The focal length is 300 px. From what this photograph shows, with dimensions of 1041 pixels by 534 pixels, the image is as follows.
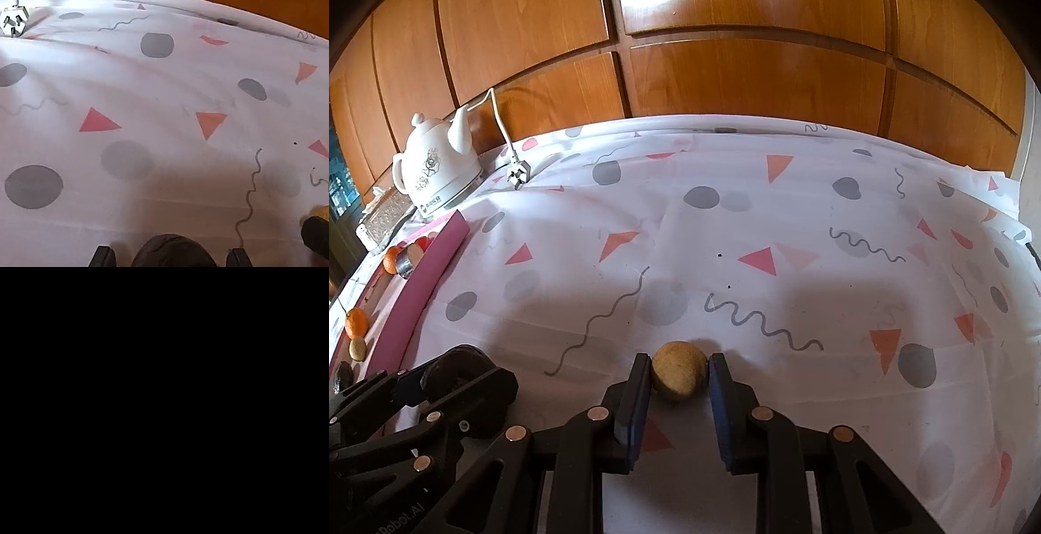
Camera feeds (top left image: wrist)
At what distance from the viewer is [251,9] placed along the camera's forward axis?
1.339 feet

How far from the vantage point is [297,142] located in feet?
0.740

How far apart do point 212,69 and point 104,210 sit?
0.610 feet

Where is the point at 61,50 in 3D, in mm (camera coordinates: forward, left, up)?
(233, 87, 72)

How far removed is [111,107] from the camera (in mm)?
202

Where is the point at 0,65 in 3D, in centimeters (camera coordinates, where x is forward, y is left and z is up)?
(21.5, 13.5, 6.1)

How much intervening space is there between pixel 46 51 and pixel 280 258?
0.230 metres

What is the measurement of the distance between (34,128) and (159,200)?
0.291ft

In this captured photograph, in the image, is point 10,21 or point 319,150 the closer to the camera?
point 319,150

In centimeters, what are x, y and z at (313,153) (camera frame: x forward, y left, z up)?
(21.9, -12.1, -1.3)

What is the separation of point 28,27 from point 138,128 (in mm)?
208

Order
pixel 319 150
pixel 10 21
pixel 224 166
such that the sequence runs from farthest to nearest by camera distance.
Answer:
pixel 10 21 → pixel 319 150 → pixel 224 166

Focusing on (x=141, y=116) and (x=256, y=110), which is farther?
(x=256, y=110)

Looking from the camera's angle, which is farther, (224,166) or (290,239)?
(224,166)

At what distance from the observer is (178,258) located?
0.327 feet

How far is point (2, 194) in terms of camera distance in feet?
0.422

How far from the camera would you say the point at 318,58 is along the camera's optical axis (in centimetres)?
38.6

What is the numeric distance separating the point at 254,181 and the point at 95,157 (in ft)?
0.323

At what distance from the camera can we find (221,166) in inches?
7.15

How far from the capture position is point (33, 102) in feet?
0.613

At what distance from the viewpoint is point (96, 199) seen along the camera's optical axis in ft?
0.463

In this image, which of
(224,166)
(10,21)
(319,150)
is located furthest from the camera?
(10,21)

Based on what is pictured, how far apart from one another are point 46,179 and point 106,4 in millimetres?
286
